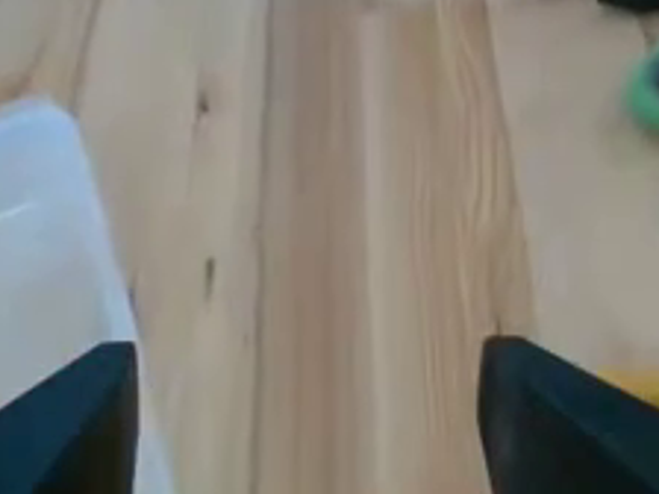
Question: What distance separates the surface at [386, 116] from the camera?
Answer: 0.311 meters

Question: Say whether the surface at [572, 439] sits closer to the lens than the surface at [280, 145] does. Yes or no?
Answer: yes

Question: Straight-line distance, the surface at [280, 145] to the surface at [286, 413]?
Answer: 0.099 meters

